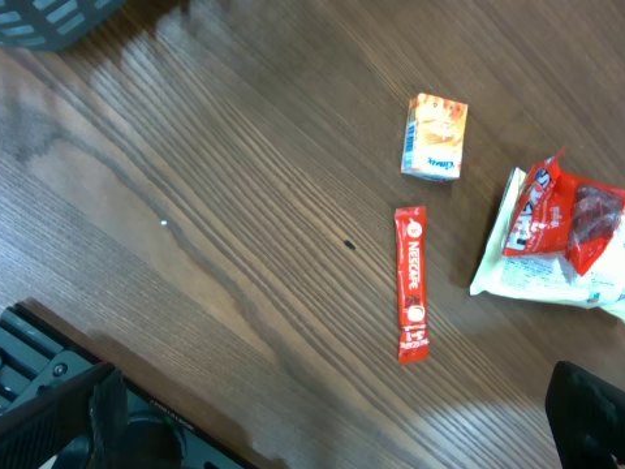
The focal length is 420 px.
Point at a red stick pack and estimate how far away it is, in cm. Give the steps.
Location: (412, 216)
Opposite edges: (410, 207), (412, 361)
Span in pixels = √((412 - 410)² + (361 - 207)²) = 154 px
Real span ≈ 15.5 cm
Distance from the camera = focal length · real span / span in pixels = 420 · 15.5 / 154 = 42.3 cm
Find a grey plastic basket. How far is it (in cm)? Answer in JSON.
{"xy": [42, 25], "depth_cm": 27.0}
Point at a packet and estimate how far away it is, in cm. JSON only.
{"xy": [572, 207], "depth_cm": 39.5}
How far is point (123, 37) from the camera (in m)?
0.342
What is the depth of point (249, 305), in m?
0.382
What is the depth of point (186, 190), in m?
0.362
